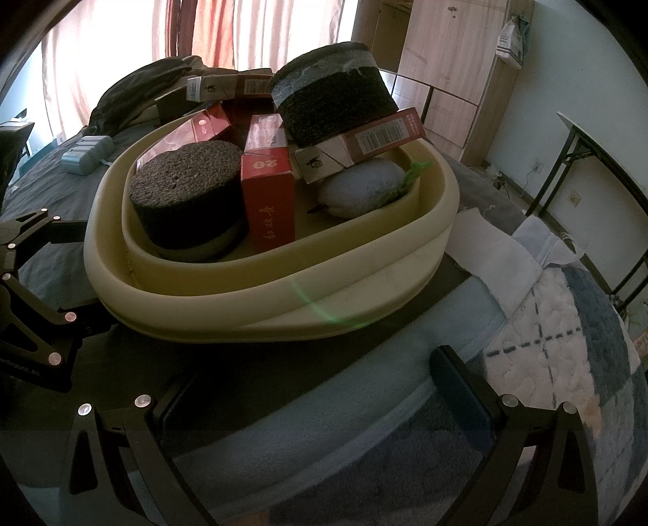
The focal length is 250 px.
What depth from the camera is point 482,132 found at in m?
1.262

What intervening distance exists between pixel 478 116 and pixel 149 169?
5.701ft

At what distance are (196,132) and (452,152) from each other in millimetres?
1738

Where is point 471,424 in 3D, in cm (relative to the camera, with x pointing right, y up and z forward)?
(5.0, -5.2, 6.5)

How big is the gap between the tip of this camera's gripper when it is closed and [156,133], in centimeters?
24.7

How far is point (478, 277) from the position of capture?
132mm

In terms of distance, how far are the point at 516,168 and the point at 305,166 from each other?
2019 millimetres

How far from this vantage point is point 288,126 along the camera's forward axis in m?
0.125

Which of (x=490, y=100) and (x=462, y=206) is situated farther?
(x=490, y=100)

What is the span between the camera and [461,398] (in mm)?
74

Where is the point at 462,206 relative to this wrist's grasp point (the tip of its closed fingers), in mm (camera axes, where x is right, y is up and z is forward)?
(111, 93, 50)

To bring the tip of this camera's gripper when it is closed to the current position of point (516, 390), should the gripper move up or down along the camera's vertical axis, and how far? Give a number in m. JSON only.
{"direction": "down", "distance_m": 0.021}

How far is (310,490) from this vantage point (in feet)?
0.216

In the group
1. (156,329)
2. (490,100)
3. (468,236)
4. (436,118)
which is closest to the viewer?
(156,329)

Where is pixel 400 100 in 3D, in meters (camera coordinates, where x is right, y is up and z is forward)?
(0.562, 1.338, 1.515)

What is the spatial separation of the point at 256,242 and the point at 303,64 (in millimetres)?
102

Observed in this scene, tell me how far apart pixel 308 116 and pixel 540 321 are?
0.186m

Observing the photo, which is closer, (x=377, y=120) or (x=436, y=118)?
(x=377, y=120)

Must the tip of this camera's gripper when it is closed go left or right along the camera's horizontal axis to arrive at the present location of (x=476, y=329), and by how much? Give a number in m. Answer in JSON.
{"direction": "right", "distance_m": 0.075}

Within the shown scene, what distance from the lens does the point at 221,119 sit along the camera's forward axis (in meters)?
0.140

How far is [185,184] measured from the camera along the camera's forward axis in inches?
4.07

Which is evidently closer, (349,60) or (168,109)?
(349,60)

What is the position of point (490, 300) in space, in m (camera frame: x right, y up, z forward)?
(0.095, -0.015, 0.123)

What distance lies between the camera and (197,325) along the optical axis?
70mm

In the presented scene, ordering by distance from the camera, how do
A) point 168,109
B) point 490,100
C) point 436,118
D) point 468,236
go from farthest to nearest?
1. point 436,118
2. point 490,100
3. point 168,109
4. point 468,236

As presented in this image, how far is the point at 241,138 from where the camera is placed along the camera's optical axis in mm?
143

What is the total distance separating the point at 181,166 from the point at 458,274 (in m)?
0.169
